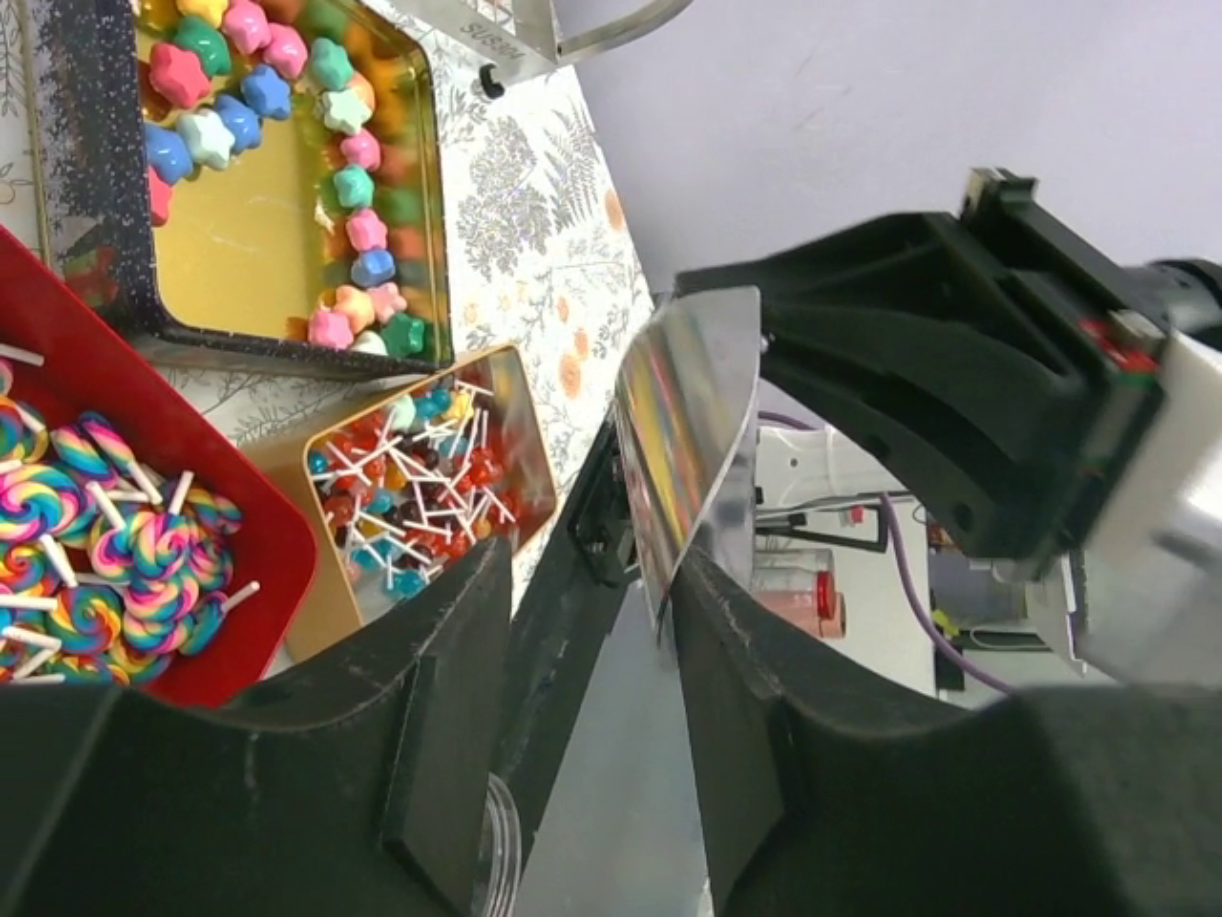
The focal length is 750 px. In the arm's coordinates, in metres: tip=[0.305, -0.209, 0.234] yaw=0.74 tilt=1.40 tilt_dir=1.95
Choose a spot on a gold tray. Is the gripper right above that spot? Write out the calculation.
Gold tray: at (260, 220)
Spot straight below the gripper: (32, 598)
Gap right in the image ≈ 0.064 m
Gap up in the image ≈ 0.180 m
Image right, in the arm's axes = (cos(yaw), sin(yaw)) = (cos(0.74), sin(0.74)) = (0.738, 0.674)
Image up, in the arm's axes = (-sin(yaw), cos(yaw)) = (-0.674, 0.738)
Move = gap right × image right + gap up × image up = 0.064 × (0.738, 0.674) + 0.180 × (-0.674, 0.738) = (-0.074, 0.176) m
New position = tip + move = (0.305, -0.209) + (-0.074, 0.176) = (0.231, -0.033) m
Distance to move = √((-0.074)² + 0.176²) = 0.191 m
Lined up (within 0.02 m)? 0.191 ≥ 0.02, so no
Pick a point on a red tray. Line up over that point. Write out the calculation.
Red tray: at (90, 373)
Spot straight below the gripper: (32, 598)
Gap right in the image ≈ -0.005 m (measured in the arm's xy plane; from this camera angle, the point appears right of the landing spot)
Gap up in the image ≈ 0.071 m
Image right, in the arm's axes = (cos(yaw), sin(yaw)) = (cos(0.74), sin(0.74)) = (0.738, 0.674)
Image up, in the arm's axes = (-sin(yaw), cos(yaw)) = (-0.674, 0.738)
Move = gap right × image right + gap up × image up = -0.005 × (0.738, 0.674) + 0.071 × (-0.674, 0.738) = (-0.052, 0.049) m
New position = tip + move = (0.305, -0.209) + (-0.052, 0.049) = (0.253, -0.160) m
Distance to move = √((-0.052)² + 0.049²) = 0.071 m
Lined up before moving (within 0.02 m)? 0.071 ≥ 0.02, so no
